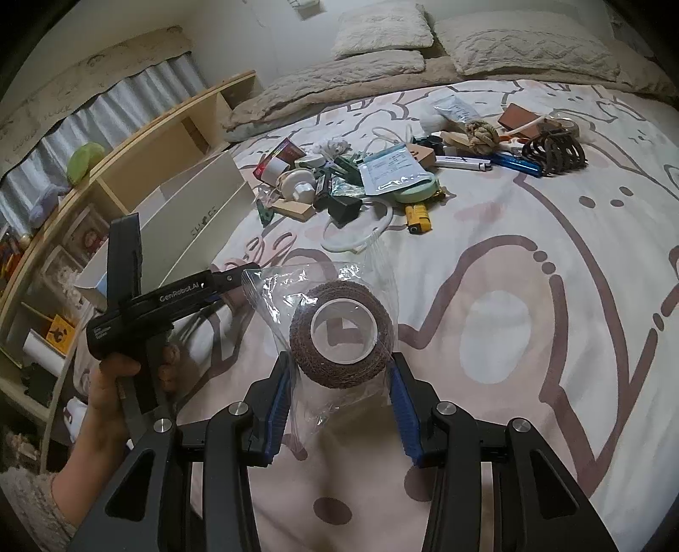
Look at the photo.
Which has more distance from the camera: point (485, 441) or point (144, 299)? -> point (144, 299)
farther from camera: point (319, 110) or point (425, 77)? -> point (319, 110)
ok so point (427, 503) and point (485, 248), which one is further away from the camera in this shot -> point (485, 248)
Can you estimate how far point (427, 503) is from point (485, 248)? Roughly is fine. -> about 18 cm
